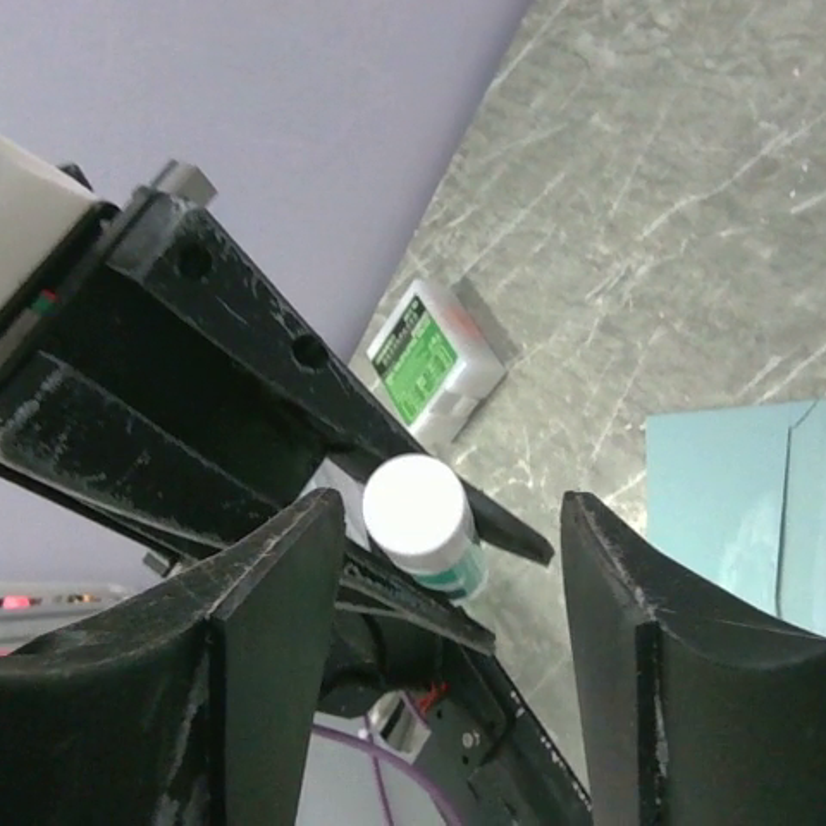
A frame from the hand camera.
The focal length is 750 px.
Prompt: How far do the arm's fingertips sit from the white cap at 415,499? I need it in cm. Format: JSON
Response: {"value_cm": 1.0}

